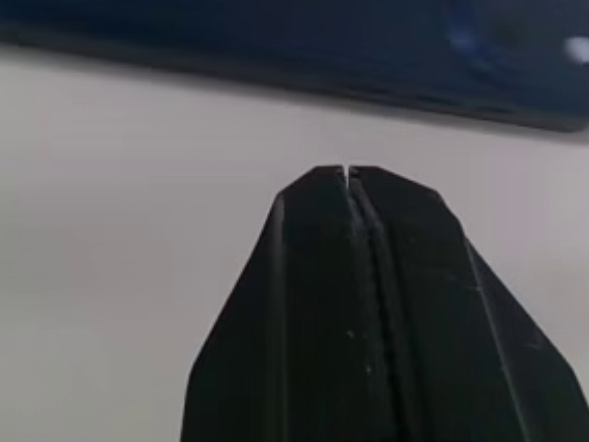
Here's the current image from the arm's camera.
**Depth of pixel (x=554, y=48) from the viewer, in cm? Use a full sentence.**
From the viewpoint of this photo, pixel (x=554, y=48) is 16.2 cm away.

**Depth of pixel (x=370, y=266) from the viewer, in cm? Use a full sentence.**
From the viewpoint of this photo, pixel (x=370, y=266) is 7.2 cm away.

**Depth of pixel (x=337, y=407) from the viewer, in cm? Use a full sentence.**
From the viewpoint of this photo, pixel (x=337, y=407) is 6.0 cm away.

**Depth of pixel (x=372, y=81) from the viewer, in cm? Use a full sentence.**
From the viewpoint of this photo, pixel (x=372, y=81) is 14.3 cm away.

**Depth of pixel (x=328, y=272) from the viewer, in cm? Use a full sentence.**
From the viewpoint of this photo, pixel (x=328, y=272) is 7.1 cm away.

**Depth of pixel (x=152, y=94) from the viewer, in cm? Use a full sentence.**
From the viewpoint of this photo, pixel (x=152, y=94) is 12.7 cm away.

